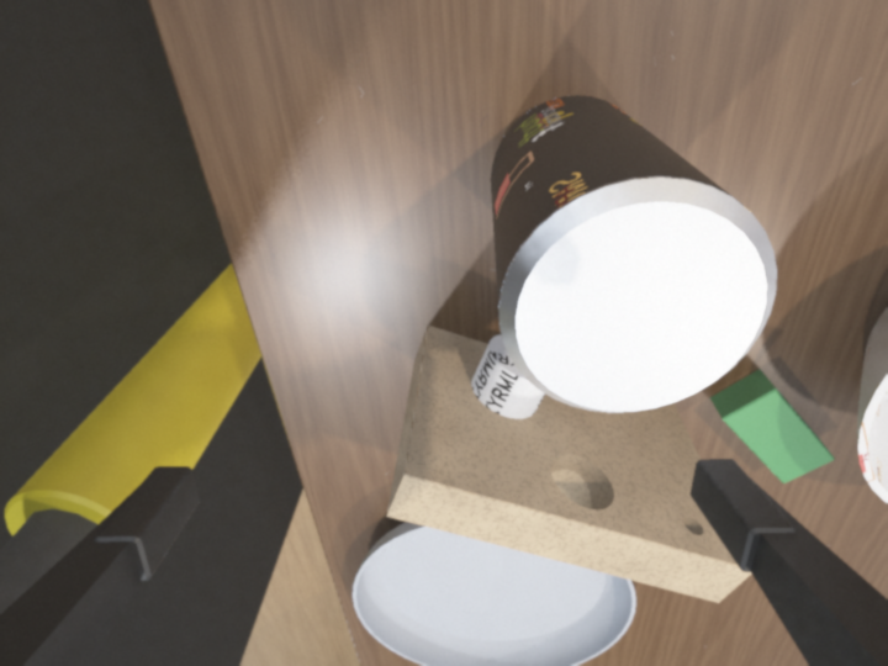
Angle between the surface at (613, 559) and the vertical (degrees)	90 degrees
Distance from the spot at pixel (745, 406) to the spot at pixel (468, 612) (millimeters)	262 mm
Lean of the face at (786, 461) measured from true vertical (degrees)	90 degrees
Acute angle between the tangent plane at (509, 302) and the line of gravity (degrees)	45 degrees
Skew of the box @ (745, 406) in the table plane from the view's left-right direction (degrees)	45 degrees
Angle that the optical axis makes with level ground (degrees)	57 degrees
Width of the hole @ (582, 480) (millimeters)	28 mm
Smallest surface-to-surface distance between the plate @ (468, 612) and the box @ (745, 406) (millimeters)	105 mm
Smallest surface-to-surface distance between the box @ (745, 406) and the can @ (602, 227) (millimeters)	118 mm
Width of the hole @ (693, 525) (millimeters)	9 mm
